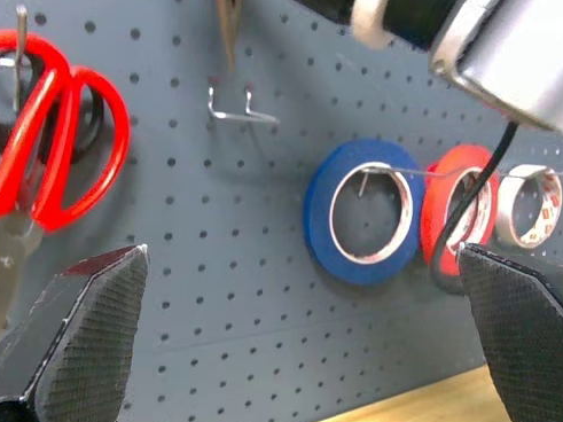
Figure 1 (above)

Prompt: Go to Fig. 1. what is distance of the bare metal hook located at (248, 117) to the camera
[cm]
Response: 30.3 cm

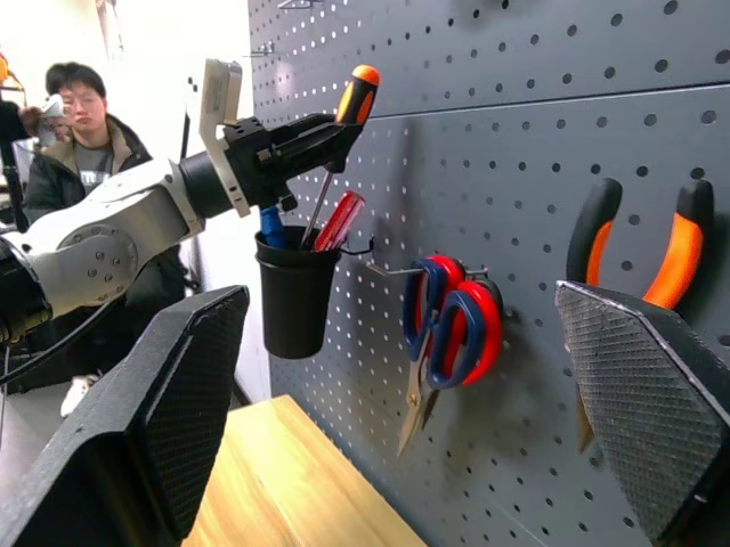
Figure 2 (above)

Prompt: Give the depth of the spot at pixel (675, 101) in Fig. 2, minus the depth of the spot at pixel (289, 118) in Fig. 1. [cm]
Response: -11.3 cm

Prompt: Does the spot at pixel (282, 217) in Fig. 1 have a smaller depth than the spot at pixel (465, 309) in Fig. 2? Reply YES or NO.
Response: NO

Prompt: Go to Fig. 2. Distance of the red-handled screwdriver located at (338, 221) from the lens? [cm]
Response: 41.6 cm

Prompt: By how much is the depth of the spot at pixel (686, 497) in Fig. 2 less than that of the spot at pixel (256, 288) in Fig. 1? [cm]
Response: 28.8 cm

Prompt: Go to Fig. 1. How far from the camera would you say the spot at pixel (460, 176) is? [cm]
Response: 39.7 cm

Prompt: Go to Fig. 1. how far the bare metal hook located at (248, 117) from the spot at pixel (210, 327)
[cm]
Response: 16.0 cm

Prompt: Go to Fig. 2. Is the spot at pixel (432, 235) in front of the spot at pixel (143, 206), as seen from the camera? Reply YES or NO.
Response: NO

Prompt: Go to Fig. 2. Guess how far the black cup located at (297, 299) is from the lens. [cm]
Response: 42.6 cm

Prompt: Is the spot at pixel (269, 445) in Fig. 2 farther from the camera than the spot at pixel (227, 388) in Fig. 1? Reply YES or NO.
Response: YES

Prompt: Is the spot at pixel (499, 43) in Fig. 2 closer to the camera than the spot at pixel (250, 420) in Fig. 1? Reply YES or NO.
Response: YES

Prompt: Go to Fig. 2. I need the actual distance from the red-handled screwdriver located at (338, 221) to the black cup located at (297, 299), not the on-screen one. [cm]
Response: 8.2 cm

